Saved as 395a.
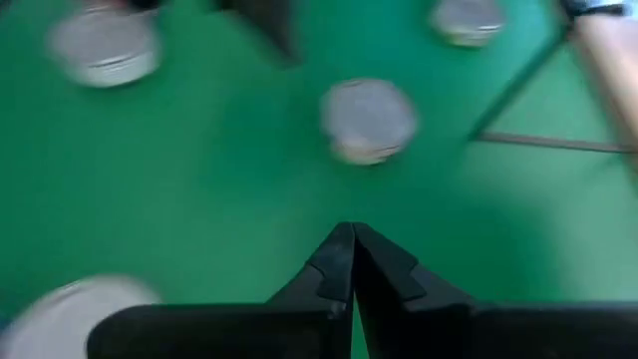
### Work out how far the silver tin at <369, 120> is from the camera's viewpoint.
310 mm

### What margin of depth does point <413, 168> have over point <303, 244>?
52 mm

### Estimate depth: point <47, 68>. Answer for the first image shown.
322 mm

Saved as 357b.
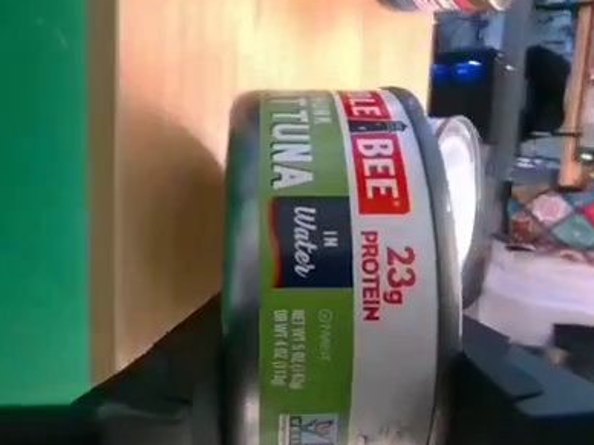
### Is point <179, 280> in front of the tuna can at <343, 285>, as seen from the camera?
no

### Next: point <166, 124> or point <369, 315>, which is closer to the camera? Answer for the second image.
point <369, 315>

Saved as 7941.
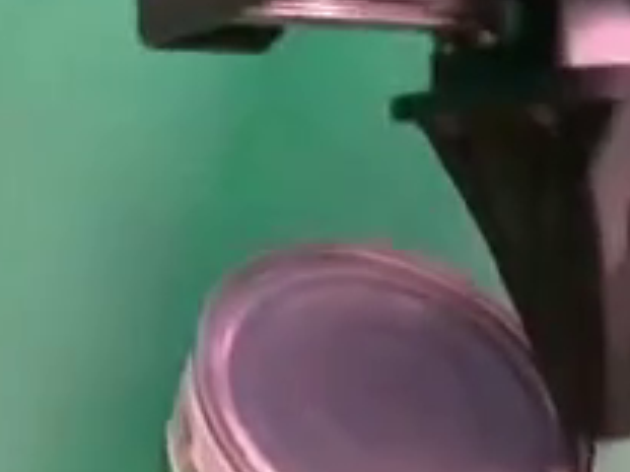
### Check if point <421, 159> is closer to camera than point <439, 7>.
no

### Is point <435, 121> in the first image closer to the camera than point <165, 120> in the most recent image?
no

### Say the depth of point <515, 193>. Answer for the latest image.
194 mm

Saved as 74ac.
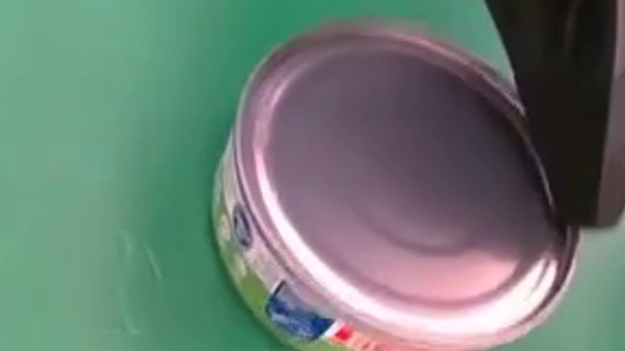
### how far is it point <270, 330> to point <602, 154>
86 mm

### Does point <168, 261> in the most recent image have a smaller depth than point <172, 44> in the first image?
yes

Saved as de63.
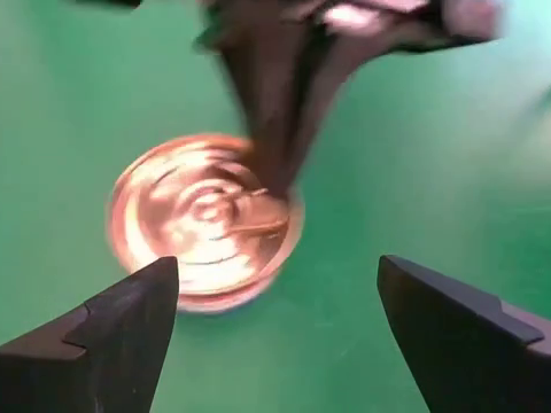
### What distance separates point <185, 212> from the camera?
185 mm

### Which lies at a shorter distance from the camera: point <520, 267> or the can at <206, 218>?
the can at <206, 218>

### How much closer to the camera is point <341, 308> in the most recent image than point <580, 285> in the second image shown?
3774 mm

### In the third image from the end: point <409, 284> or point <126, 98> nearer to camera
point <409, 284>

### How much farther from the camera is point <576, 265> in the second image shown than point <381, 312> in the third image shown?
3845 mm

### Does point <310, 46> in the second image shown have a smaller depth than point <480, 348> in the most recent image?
no

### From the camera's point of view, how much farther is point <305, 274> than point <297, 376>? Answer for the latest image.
29 mm

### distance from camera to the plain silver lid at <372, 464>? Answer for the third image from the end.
187 mm

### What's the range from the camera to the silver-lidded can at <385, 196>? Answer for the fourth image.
152 mm

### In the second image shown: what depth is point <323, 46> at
181 mm

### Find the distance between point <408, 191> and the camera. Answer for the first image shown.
318 mm

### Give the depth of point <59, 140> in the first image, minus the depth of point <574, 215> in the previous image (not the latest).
131 mm

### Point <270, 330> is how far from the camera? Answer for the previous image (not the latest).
165 mm

